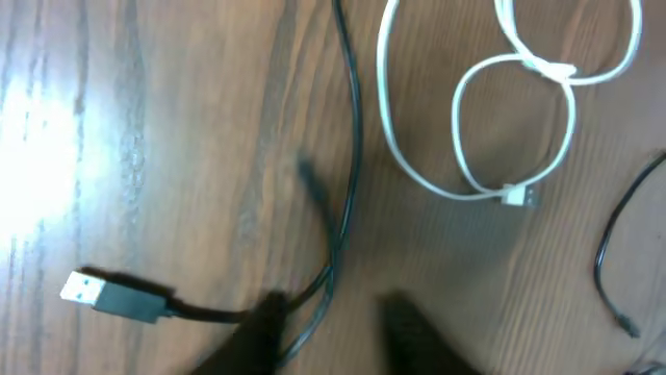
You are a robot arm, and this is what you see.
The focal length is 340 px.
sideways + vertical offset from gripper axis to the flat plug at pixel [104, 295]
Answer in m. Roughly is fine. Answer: left 0.10 m, down 0.04 m
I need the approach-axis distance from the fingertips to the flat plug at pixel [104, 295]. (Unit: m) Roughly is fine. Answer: 0.04 m
